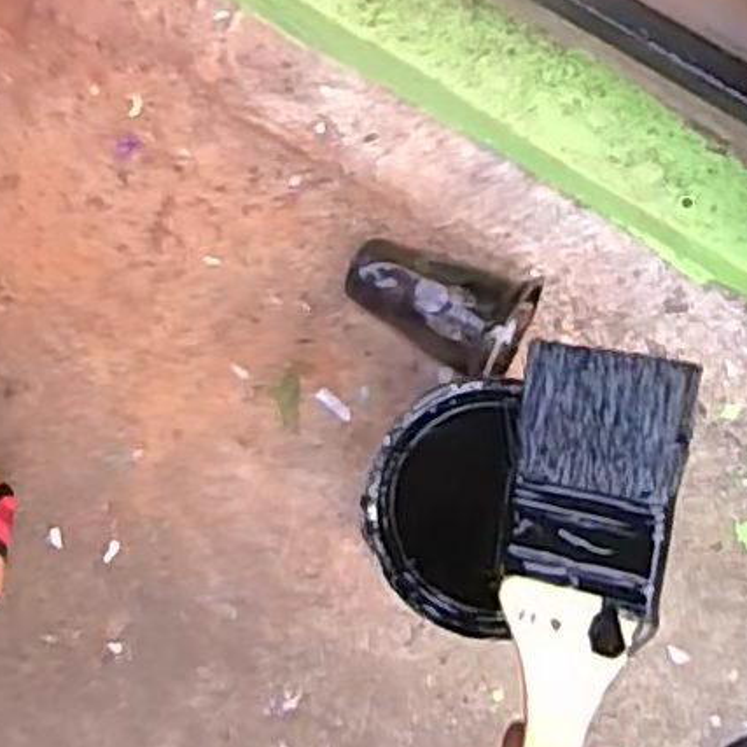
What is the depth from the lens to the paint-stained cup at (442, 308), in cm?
53.6
